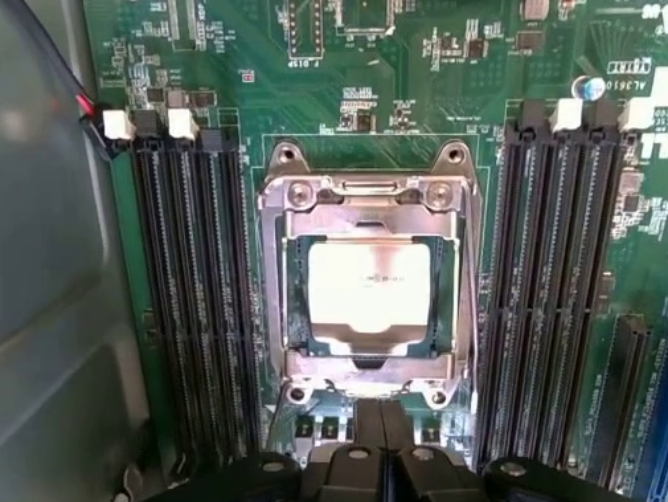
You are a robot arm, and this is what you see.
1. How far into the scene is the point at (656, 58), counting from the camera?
The camera is separated from the point at (656, 58) by 16.2 cm.
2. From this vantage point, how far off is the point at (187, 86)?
The point at (187, 86) lies at roughly 17.5 cm from the camera.
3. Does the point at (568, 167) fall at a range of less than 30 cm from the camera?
Yes
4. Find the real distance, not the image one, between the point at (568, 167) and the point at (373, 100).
The point at (568, 167) and the point at (373, 100) are 6.7 cm apart.
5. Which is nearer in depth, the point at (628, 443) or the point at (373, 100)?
Of the point at (373, 100) and the point at (628, 443), the one nearer the lens is the point at (373, 100).
